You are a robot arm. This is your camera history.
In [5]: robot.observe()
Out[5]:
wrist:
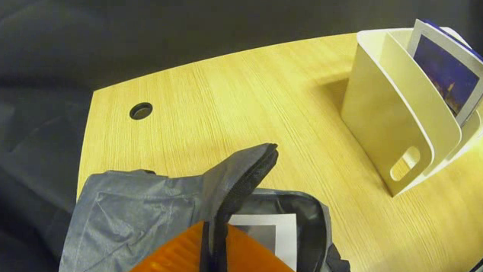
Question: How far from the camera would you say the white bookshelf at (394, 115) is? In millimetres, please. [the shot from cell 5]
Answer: 308

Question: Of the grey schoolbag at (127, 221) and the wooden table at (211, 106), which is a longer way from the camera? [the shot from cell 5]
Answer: wooden table

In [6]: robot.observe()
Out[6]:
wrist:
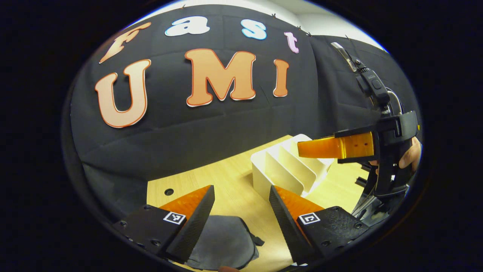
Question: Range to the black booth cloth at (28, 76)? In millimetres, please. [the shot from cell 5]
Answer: 434

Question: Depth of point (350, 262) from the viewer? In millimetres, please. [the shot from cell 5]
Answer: 300

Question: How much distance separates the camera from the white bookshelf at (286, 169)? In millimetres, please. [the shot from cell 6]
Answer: 391

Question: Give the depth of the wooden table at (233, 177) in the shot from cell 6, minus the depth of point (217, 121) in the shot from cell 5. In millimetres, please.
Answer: 111

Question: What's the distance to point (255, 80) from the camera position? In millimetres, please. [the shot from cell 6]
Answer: 594

